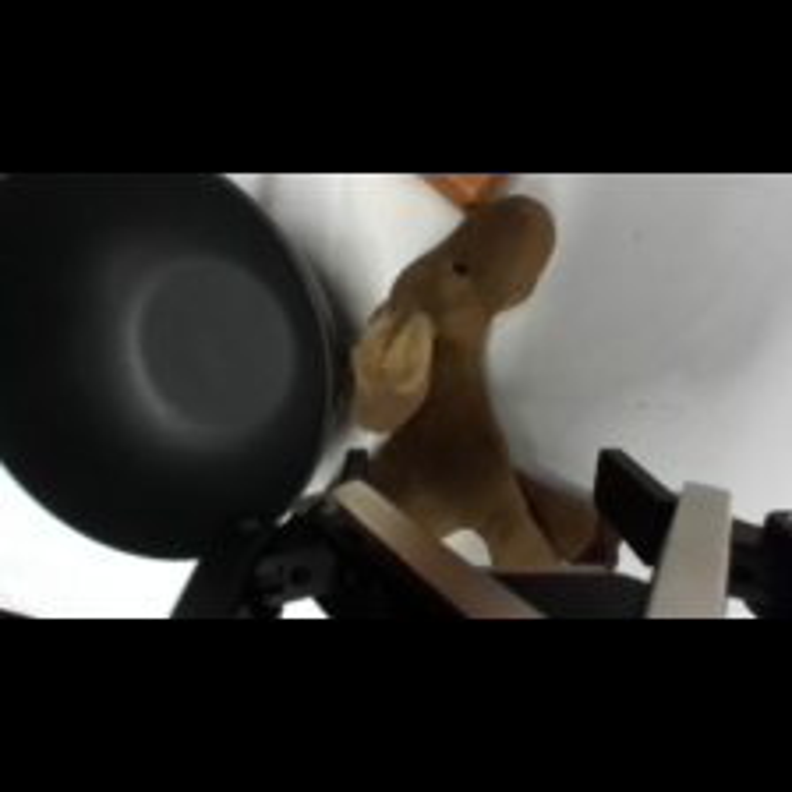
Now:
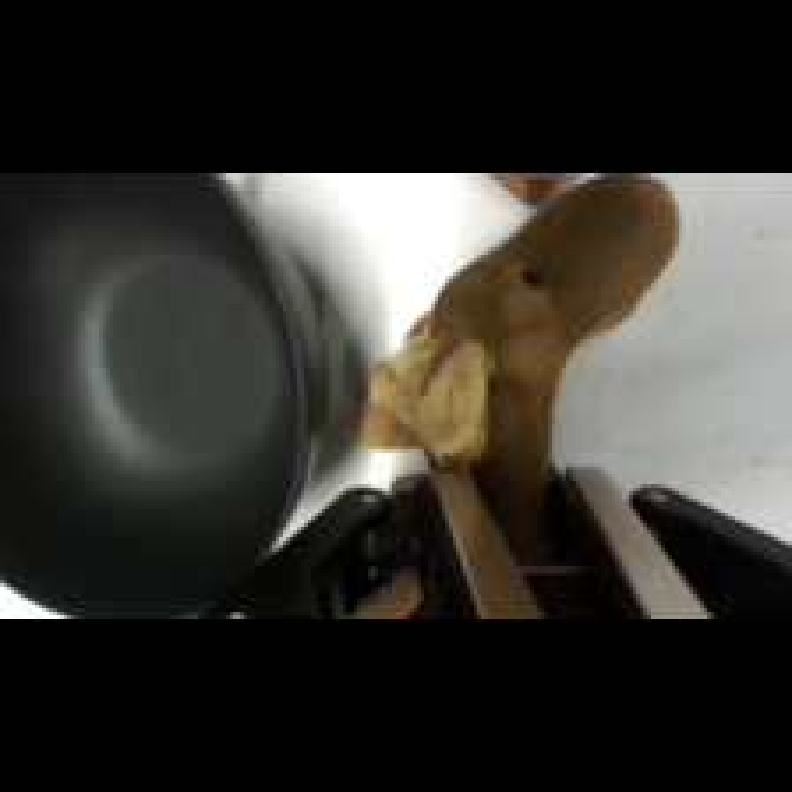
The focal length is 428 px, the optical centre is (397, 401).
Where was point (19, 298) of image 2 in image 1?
[74, 303]
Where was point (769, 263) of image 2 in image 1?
[639, 263]
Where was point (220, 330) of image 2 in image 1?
[238, 324]
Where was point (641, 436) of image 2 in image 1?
[561, 391]
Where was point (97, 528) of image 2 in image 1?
[145, 485]
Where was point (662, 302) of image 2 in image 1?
[570, 292]
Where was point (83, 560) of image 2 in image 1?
[138, 509]
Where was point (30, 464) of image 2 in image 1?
[86, 437]
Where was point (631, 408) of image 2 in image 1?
[553, 371]
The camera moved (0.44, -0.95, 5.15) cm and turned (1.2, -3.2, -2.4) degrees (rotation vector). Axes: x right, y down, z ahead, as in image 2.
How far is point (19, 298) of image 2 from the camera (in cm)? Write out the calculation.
In image 1: (74, 303)
Lens distortion: small
Without the rotation = (74, 303) rotated by (-1.2, 3.2, 2.4) degrees = (115, 304)
Shift in x = 115 - 19 = 96 px
Pixels from centre = 115 - 397 = -282 px
Depth = (focal length · move right - pixels from centre · move ahead) / shift = (428 · 0.44 - (-282) · 5.15) / 96 = (188.32 - (-1452.3)) / 96 = 1640.62 / 96 = 17.1 cm
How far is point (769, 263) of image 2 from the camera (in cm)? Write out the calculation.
In image 1: (639, 263)
Lens distortion: small
Without the rotation = (639, 263) rotated by (-1.2, 3.2, 2.4) degrees = (676, 279)
Shift in x = 676 - 769 = -93 px
Pixels from centre = 676 - 397 = 279 px
Depth = (focal length · move right - pixels from centre · move ahead) / shift = (428 · 0.44 - 279 · 5.15) / (-93) = (188.32 - 1436.85) / (-93) = -1248.53 / (-93) = 13.4 cm
